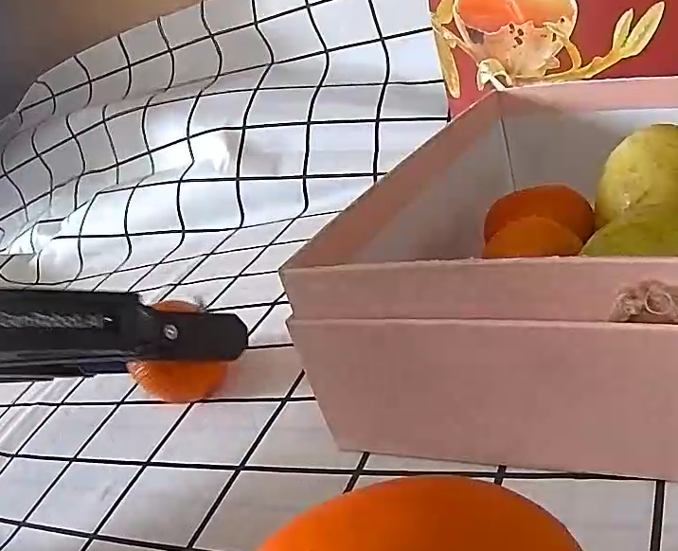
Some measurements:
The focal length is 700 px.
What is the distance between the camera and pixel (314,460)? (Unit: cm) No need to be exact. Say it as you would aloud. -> Twenty-four centimetres
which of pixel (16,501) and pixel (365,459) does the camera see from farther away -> Pixel (16,501)
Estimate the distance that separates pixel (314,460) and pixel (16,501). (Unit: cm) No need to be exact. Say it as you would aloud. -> Fifteen centimetres
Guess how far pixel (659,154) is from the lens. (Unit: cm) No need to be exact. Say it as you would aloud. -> Twenty-four centimetres
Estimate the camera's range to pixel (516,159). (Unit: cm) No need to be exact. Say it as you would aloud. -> Thirty-five centimetres
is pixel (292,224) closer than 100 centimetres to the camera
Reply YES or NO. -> YES
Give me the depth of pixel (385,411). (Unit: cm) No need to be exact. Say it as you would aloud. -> Twenty-one centimetres
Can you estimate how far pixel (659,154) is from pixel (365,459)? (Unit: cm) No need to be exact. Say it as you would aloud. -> Fifteen centimetres
